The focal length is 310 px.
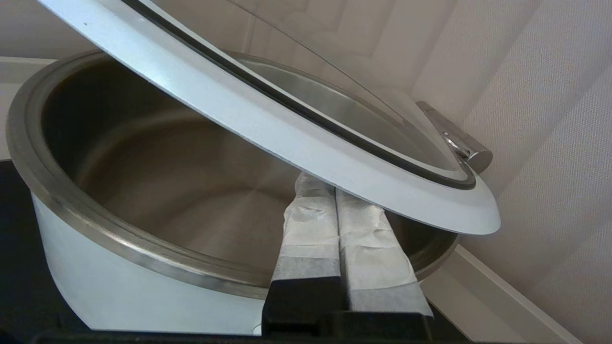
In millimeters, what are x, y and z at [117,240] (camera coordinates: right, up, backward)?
(-71, -25, -115)

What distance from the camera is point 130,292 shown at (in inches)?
5.41

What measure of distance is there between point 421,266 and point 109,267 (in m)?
0.15

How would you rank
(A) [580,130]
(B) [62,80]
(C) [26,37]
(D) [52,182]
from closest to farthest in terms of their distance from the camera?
1. (D) [52,182]
2. (B) [62,80]
3. (A) [580,130]
4. (C) [26,37]

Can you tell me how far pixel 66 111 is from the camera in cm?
20.1

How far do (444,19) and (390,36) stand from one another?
69 mm

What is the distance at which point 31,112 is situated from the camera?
0.16 metres

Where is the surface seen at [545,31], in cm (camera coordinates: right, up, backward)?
(21.2, 12.6, -27.1)

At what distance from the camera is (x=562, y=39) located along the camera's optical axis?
0.26m

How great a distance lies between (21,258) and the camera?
0.21 meters

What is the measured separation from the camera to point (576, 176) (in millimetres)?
272

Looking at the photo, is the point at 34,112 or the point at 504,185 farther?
the point at 504,185

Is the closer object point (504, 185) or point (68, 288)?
point (68, 288)

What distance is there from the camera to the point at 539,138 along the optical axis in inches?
11.32

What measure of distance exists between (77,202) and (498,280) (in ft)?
1.11

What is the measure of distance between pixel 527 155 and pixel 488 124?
47 mm

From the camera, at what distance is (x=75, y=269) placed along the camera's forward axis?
151 millimetres

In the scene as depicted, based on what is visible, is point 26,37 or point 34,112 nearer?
point 34,112

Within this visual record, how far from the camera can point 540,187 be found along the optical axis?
293 millimetres

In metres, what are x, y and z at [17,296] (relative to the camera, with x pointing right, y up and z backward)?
(-0.178, -0.076, -0.188)

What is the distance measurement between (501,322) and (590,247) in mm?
103

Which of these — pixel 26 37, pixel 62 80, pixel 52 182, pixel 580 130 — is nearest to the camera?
pixel 52 182

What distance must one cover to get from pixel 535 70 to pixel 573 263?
0.18 metres
